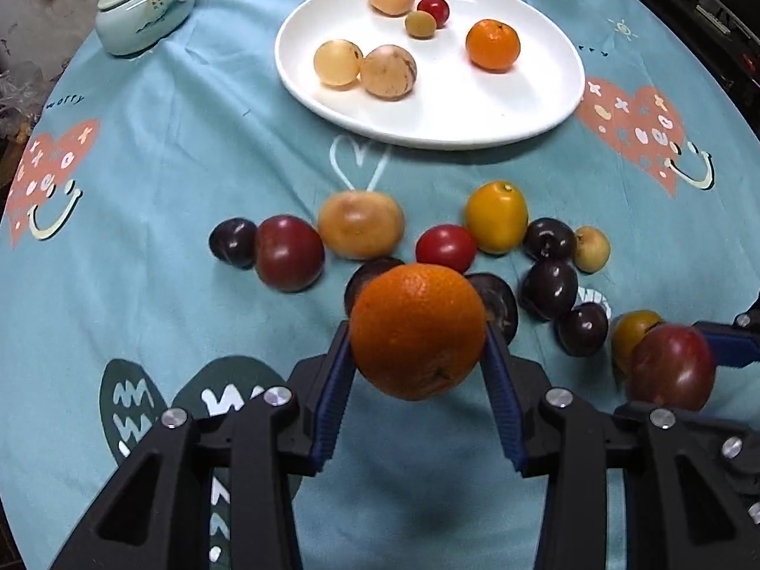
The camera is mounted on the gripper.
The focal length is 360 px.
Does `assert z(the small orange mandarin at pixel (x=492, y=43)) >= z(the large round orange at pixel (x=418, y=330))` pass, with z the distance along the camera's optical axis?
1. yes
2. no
1
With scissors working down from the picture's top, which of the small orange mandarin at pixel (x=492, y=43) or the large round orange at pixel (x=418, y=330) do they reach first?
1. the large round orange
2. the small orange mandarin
2
